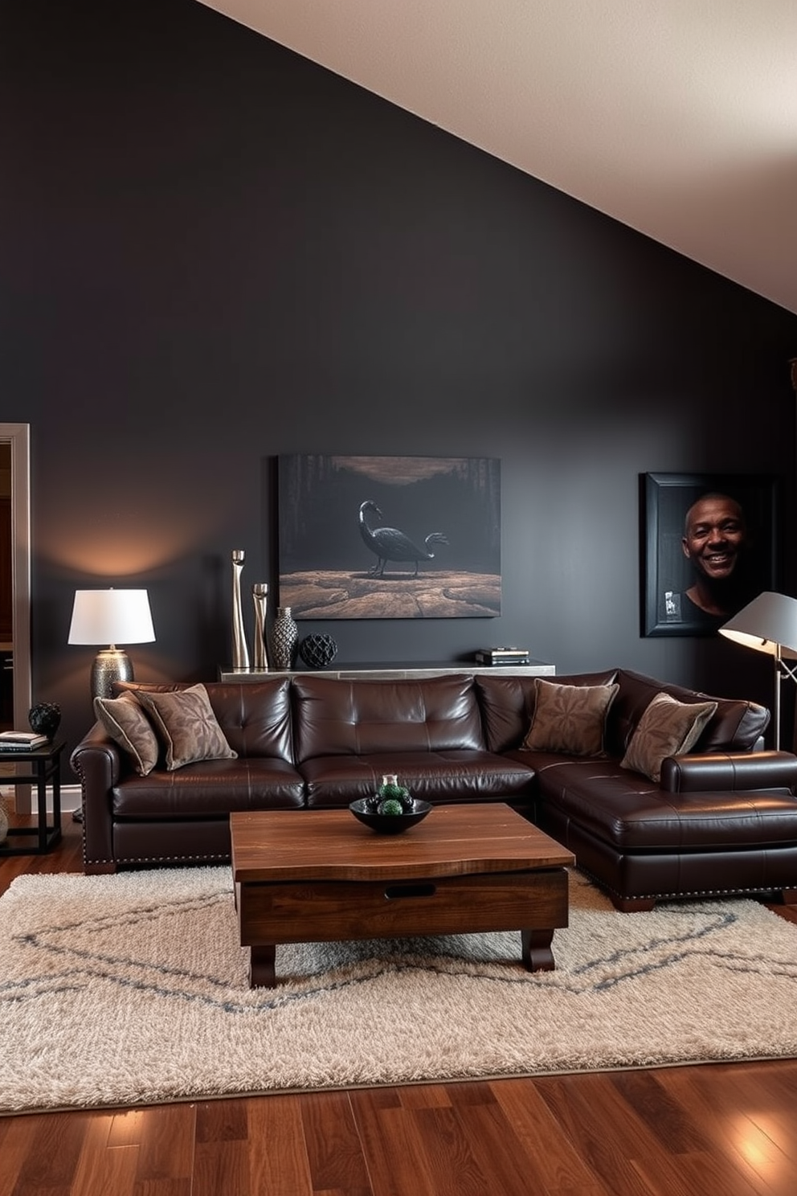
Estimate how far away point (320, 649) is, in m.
6.39
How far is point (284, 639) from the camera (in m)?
6.32
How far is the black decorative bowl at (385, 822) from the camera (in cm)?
390.4
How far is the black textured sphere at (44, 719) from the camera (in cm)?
568.8
